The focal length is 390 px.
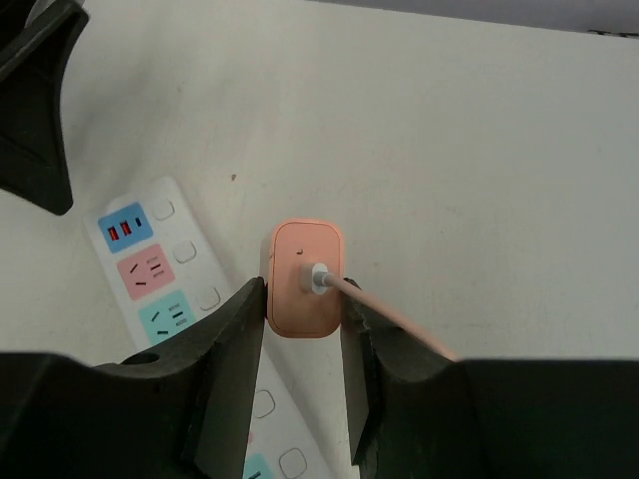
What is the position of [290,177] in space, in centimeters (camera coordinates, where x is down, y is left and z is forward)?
(-6.4, 2.8, 36.4)

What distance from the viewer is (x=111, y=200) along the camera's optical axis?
0.312 meters

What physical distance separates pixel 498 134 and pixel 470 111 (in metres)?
0.038

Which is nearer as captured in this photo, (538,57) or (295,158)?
(295,158)

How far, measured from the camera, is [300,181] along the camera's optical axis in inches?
14.29

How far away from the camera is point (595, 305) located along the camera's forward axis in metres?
0.333

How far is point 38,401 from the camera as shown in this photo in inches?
1.39

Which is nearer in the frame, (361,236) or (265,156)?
(361,236)

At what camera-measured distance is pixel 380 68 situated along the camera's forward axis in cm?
42.3

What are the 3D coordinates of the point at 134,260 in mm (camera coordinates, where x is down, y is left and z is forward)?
(12, 139, 292)

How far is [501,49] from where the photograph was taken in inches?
17.49

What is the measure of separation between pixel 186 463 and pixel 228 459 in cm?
2.4

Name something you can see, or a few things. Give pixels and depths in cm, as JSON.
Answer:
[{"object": "counter", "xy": [499, 150], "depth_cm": 39.0}, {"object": "pink plug", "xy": [305, 267], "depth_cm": 14.0}]

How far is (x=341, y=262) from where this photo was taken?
0.475ft

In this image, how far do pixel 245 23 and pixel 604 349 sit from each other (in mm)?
479

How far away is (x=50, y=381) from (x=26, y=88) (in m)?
0.230

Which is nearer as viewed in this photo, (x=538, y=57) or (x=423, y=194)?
(x=423, y=194)

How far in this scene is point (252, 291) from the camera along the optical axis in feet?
0.416
